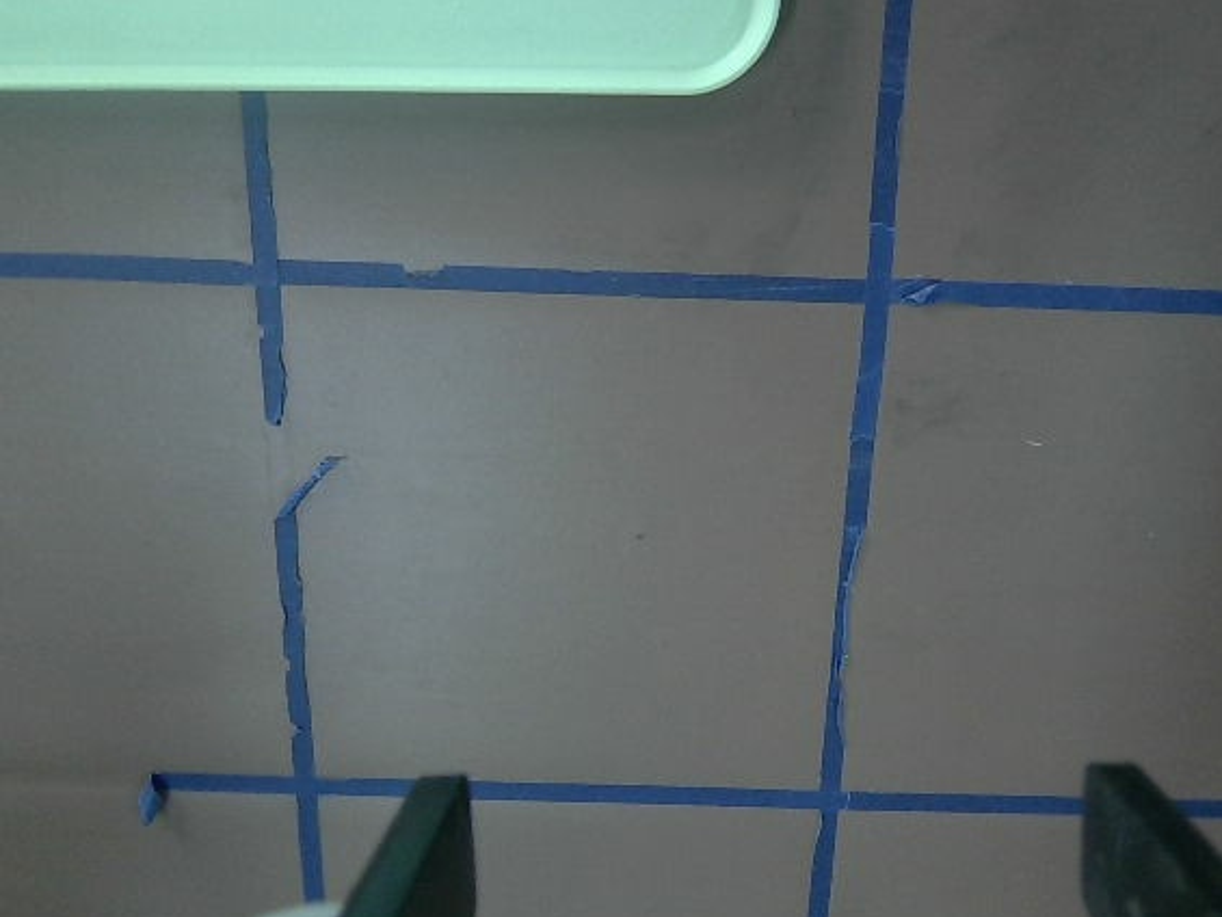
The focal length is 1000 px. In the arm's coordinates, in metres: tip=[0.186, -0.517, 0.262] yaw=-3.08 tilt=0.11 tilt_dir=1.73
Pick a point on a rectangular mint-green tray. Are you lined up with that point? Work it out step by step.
Rectangular mint-green tray: pixel (492, 1)
Where the gripper would land: (722, 436)
Error right in the image: about -0.082 m
Error up in the image: about 0.168 m
Image right, in the arm's axes = (cos(yaw), sin(yaw)) = (cos(-3.08), sin(-3.08)) = (-0.998, -0.062)
Image up, in the arm's axes = (-sin(yaw), cos(yaw)) = (0.062, -0.998)
Move = error right * image right + error up * image up = -0.082 * (-0.998, -0.062) + 0.168 * (0.062, -0.998) = (0.092, -0.163) m
New position = tip + move = (0.186, -0.517) + (0.092, -0.163) = (0.278, -0.680) m
Length of the move = sqrt(0.092^2 + (-0.163)^2) = 0.187 m
Lined up (within 0.02 m)? 0.187 >= 0.02, so no
